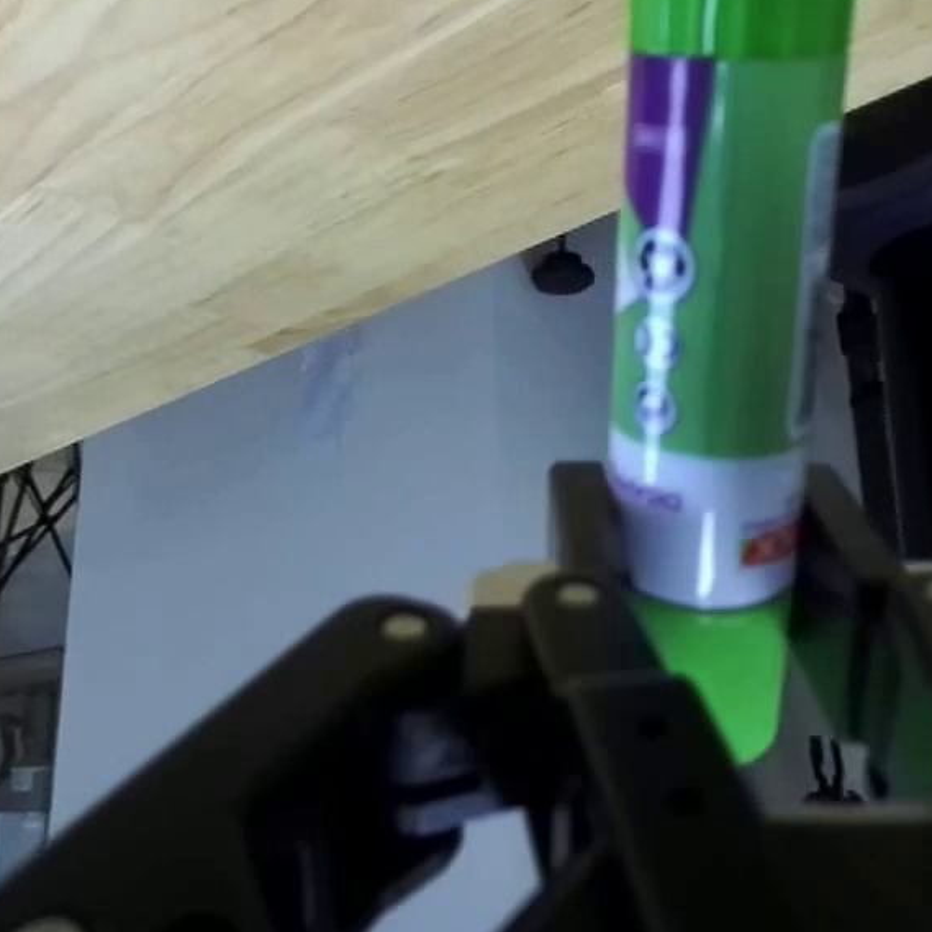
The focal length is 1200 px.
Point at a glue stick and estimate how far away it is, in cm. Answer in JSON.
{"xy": [731, 282], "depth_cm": 13.6}
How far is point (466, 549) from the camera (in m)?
1.58
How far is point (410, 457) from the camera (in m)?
1.67
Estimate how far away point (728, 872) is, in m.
0.08
